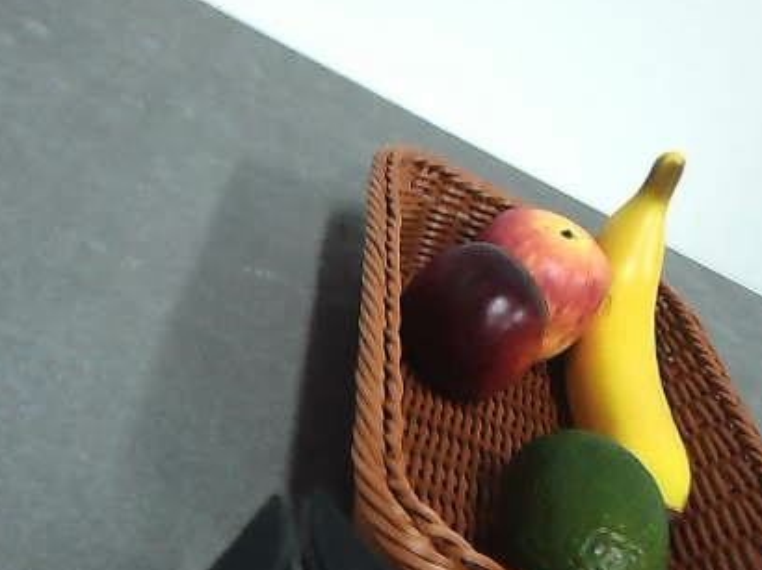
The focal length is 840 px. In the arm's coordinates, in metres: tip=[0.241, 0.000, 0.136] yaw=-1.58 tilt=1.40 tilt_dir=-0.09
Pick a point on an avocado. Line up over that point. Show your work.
Avocado: at (584, 524)
Going straight down, the gripper lands: below the picture
Offset right in the picture ≈ 0.128 m
Offset up in the picture ≈ 0.106 m
Picture right, in the arm's axes = (cos(yaw), sin(yaw)) = (cos(-1.58), sin(-1.58)) = (-0.009, -1.000)
Picture up, in the arm's axes = (-sin(yaw), cos(yaw)) = (1.000, -0.009)
Move = offset right · picture right + offset up · picture up = 0.128 · (-0.009, -1.000) + 0.106 · (1.000, -0.009) = (0.105, -0.129) m
New position = tip + move = (0.241, 0.000) + (0.105, -0.129) = (0.346, -0.129) m
Distance to move = √(0.105² + (-0.129)²) = 0.166 m
Lined up already (within 0.02 m)? 0.166 ≥ 0.02, so no
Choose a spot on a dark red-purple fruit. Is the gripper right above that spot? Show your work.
Dark red-purple fruit: at (474, 320)
Going straight down, the gripper lands: below the picture
Offset right in the picture ≈ 0.104 m
Offset up in the picture ≈ 0.205 m
Picture right, in the arm's axes = (cos(yaw), sin(yaw)) = (cos(-1.58), sin(-1.58)) = (-0.009, -1.000)
Picture up, in the arm's axes = (-sin(yaw), cos(yaw)) = (1.000, -0.009)
Move = offset right · picture right + offset up · picture up = 0.104 · (-0.009, -1.000) + 0.205 · (1.000, -0.009) = (0.204, -0.106) m
New position = tip + move = (0.241, 0.000) + (0.204, -0.106) = (0.445, -0.106) m
Distance to move = √(0.204² + (-0.106)²) = 0.230 m
Lined up (within 0.02 m)? 0.230 ≥ 0.02, so no
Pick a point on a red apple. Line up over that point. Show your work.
Red apple: at (556, 264)
Going straight down, the gripper lands: below the picture
Offset right in the picture ≈ 0.147 m
Offset up in the picture ≈ 0.255 m
Picture right, in the arm's axes = (cos(yaw), sin(yaw)) = (cos(-1.58), sin(-1.58)) = (-0.009, -1.000)
Picture up, in the arm's axes = (-sin(yaw), cos(yaw)) = (1.000, -0.009)
Move = offset right · picture right + offset up · picture up = 0.147 · (-0.009, -1.000) + 0.255 · (1.000, -0.009) = (0.254, -0.149) m
New position = tip + move = (0.241, 0.000) + (0.254, -0.149) = (0.495, -0.149) m
Distance to move = √(0.254² + (-0.149)²) = 0.294 m
Lined up already (within 0.02 m)? 0.294 ≥ 0.02, so no
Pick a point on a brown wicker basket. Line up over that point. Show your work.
Brown wicker basket: at (433, 485)
Going straight down, the gripper lands: below the picture
Offset right in the picture ≈ 0.105 m
Offset up in the picture ≈ 0.154 m
Picture right, in the arm's axes = (cos(yaw), sin(yaw)) = (cos(-1.58), sin(-1.58)) = (-0.009, -1.000)
Picture up, in the arm's axes = (-sin(yaw), cos(yaw)) = (1.000, -0.009)
Move = offset right · picture right + offset up · picture up = 0.105 · (-0.009, -1.000) + 0.154 · (1.000, -0.009) = (0.153, -0.106) m
New position = tip + move = (0.241, 0.000) + (0.153, -0.106) = (0.394, -0.106) m
Distance to move = √(0.153² + (-0.106)²) = 0.186 m
Lined up already (within 0.02 m)? 0.186 ≥ 0.02, so no
